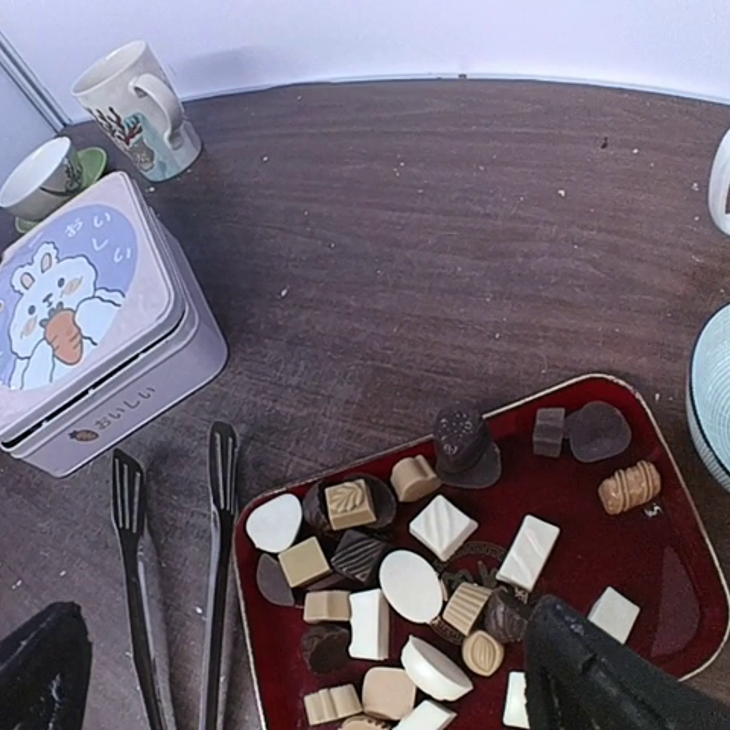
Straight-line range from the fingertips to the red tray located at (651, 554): 21.6 cm.
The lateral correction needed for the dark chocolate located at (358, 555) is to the right.
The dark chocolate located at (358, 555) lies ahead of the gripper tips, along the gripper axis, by 12.7 cm.
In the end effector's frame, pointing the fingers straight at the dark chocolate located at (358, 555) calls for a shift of 2.9 cm to the right and 10.4 cm down.
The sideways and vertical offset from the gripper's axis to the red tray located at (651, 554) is 17.8 cm to the right and 8.5 cm down.
